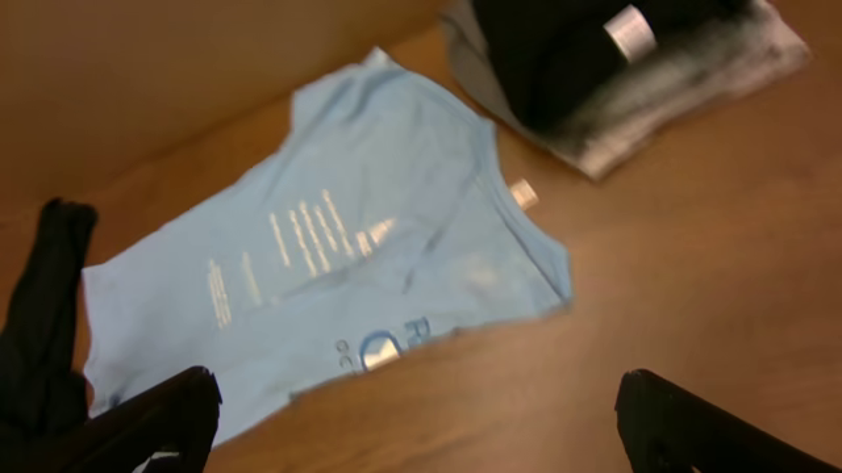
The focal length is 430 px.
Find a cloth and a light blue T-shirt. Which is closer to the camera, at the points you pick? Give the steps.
Cloth: pixel (42, 388), depth ≈ 66.2 cm
Light blue T-shirt: pixel (366, 248), depth ≈ 56.2 cm
Comparison: 56.2 < 66.2
Closer: light blue T-shirt
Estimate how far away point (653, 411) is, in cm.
8.1
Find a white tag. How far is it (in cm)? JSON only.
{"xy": [629, 30], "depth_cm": 35.8}
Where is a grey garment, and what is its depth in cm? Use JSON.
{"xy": [741, 53], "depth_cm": 41.2}
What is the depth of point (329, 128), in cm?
63.6
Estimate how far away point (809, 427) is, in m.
0.368
